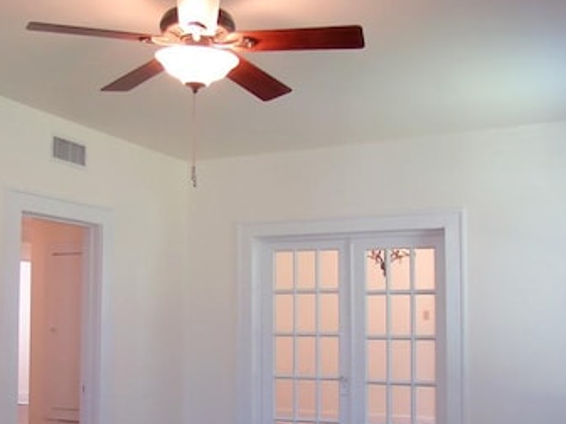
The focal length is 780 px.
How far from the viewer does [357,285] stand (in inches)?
237

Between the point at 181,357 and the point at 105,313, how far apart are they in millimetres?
1087

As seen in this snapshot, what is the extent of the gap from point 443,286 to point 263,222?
4.95 ft

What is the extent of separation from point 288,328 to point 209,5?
3775 mm

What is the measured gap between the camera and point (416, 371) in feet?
18.9

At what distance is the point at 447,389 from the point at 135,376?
2.27 meters

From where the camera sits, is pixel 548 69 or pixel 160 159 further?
pixel 160 159

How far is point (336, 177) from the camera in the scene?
6.04m

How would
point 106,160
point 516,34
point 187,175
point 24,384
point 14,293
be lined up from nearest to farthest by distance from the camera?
point 516,34 → point 14,293 → point 106,160 → point 187,175 → point 24,384

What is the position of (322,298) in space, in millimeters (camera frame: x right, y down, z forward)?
(312, 690, 6161)

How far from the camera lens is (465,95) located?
4.76 metres

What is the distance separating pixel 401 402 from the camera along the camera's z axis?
5.78 metres

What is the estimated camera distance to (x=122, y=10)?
346 cm

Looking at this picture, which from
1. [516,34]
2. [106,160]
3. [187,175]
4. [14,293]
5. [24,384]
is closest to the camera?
[516,34]

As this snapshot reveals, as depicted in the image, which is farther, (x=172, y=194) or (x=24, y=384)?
(x=24, y=384)

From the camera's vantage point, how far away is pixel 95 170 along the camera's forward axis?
17.9 ft

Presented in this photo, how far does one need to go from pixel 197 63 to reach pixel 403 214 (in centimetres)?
308

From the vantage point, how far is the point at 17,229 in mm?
4682

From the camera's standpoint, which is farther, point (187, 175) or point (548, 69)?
point (187, 175)

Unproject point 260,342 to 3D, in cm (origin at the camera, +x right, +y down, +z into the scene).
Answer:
(-18, 106, 625)

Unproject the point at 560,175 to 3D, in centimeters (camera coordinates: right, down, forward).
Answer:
(187, -24, 540)

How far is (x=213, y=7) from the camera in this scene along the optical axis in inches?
114

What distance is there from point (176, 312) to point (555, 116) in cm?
318
